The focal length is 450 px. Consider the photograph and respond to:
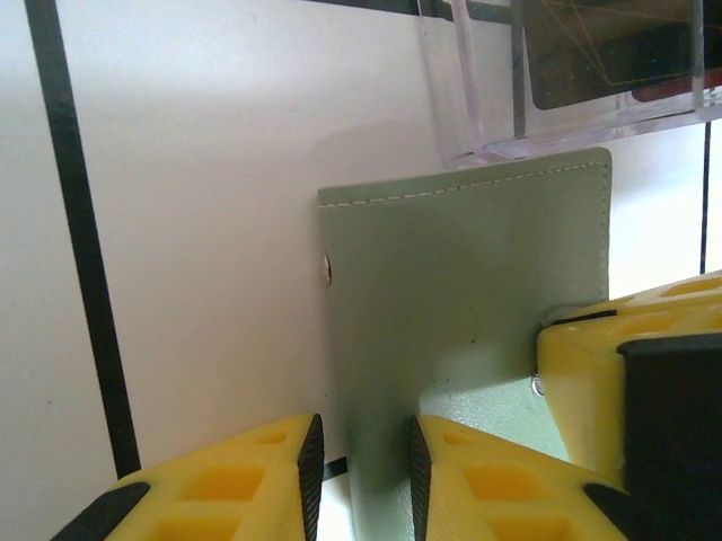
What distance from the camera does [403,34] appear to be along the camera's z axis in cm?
9.7

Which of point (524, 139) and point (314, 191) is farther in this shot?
point (524, 139)

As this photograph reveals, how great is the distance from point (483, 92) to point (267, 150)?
5.7 cm

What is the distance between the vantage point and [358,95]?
3.69 inches

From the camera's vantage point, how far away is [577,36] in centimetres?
10.0

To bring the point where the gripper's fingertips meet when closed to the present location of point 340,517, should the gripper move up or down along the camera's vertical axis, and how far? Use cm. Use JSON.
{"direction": "down", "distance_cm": 2.2}

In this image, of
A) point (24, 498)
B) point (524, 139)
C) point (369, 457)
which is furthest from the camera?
point (524, 139)

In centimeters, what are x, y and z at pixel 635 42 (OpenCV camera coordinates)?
(5.9, -4.9, 9.4)

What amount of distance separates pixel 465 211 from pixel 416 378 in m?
0.04

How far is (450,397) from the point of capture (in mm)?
95

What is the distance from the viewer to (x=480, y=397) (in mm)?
98

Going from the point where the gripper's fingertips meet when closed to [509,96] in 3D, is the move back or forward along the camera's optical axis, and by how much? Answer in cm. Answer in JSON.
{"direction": "forward", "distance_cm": 1.9}

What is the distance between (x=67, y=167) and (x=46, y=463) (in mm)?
49

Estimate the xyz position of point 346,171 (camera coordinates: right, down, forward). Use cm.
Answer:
(-0.3, -2.1, 9.4)

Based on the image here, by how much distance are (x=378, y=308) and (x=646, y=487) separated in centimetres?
5.0

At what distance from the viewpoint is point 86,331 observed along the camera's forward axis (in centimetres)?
7.4

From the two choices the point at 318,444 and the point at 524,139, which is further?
the point at 524,139

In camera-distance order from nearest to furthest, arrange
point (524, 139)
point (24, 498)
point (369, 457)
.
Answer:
1. point (24, 498)
2. point (369, 457)
3. point (524, 139)

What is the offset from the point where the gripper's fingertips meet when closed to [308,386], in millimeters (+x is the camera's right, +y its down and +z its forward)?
(-12, -10, 1)

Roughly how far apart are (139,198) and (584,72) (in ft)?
0.33

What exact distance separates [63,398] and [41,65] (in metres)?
0.05

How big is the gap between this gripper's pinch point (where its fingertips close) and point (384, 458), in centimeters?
0.6

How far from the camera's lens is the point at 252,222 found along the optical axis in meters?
0.09

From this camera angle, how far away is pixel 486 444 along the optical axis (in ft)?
0.25

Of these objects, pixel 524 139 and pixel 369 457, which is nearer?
pixel 369 457

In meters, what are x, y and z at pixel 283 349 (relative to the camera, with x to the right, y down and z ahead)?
(-0.015, 0.016, 0.092)

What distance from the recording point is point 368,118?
9.5cm
